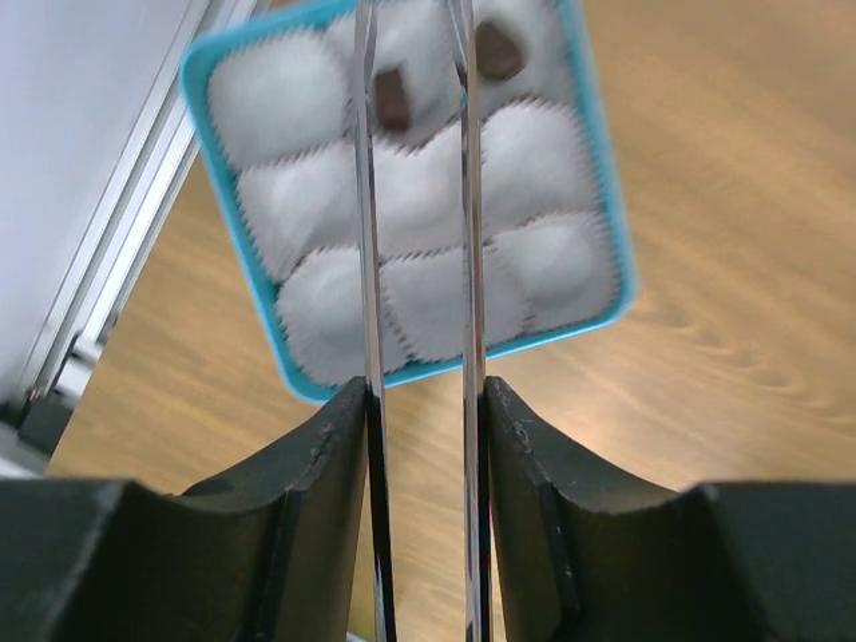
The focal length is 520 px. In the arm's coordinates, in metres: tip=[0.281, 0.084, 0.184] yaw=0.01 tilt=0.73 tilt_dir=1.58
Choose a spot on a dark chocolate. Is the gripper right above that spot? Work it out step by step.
Dark chocolate: at (498, 52)
Spot straight below the gripper: (429, 317)
Error right in the picture ≈ 0.037 m
Error up in the picture ≈ 0.140 m
Picture right, in the arm's axes = (cos(yaw), sin(yaw)) = (cos(0.01), sin(0.01)) = (1.000, 0.010)
Picture up, in the arm's axes = (-sin(yaw), cos(yaw)) = (-0.010, 1.000)
Move = error right × picture right + error up × picture up = 0.037 × (1.000, 0.010) + 0.140 × (-0.010, 1.000) = (0.036, 0.140) m
Goal = tip + move = (0.281, 0.084) + (0.036, 0.140) = (0.317, 0.224) m
Length of the move = √(0.036² + 0.140²) = 0.145 m
Lined up (within 0.02 m)? 0.145 ≥ 0.02, so no
